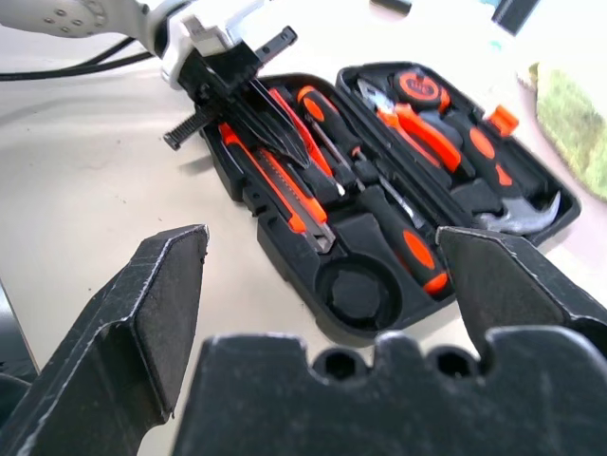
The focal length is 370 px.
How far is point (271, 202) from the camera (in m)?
0.263
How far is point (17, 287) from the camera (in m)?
0.210
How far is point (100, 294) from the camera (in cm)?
6.3
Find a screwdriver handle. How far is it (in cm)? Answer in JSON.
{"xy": [420, 260], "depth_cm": 26.0}
